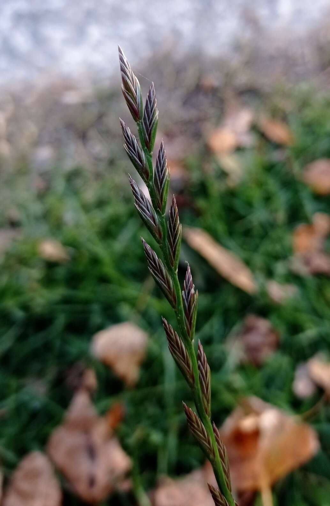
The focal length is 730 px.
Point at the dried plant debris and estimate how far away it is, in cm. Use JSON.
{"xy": [265, 444], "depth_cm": 42.3}
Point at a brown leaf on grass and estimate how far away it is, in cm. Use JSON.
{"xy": [87, 451], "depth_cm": 44.9}
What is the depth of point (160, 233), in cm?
23.6
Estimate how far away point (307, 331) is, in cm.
50.3
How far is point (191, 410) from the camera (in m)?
0.241
